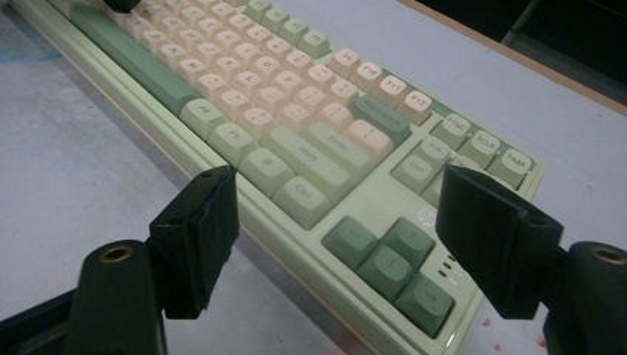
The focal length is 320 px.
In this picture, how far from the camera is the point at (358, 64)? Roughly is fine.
around 0.21 metres

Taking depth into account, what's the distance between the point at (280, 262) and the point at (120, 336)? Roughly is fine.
around 0.10 metres

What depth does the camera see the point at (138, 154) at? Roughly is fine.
around 0.18 metres

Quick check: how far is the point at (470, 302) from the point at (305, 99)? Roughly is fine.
around 0.13 metres

